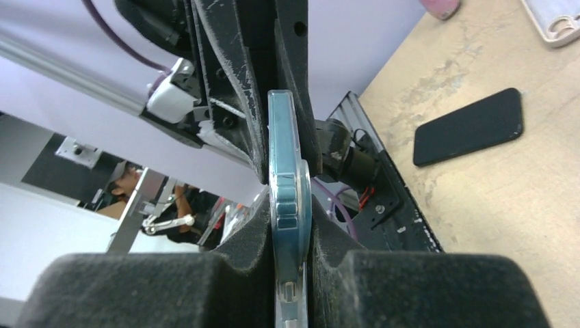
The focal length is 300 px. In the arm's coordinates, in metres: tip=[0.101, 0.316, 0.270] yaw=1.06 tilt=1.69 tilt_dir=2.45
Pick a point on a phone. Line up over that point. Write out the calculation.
Phone: at (482, 126)
Where the gripper would land: (564, 322)
Offset right in the image ≈ 0.056 m (measured in the arm's xy plane; from this camera angle, the point appears left of the landing spot)
Offset up in the image ≈ 0.211 m
Image right, in the arm's axes = (cos(yaw), sin(yaw)) = (cos(1.06), sin(1.06)) = (0.489, 0.872)
Image up, in the arm's axes = (-sin(yaw), cos(yaw)) = (-0.872, 0.489)
Move = offset right · image right + offset up · image up = 0.056 · (0.489, 0.872) + 0.211 · (-0.872, 0.489) = (-0.157, 0.152) m
Goal = tip + move = (0.101, 0.316) + (-0.157, 0.152) = (-0.056, 0.468) m
Length of the move = √((-0.157)² + 0.152²) = 0.219 m
Lined up to begin with (within 0.02 m)? 0.219 ≥ 0.02, so no
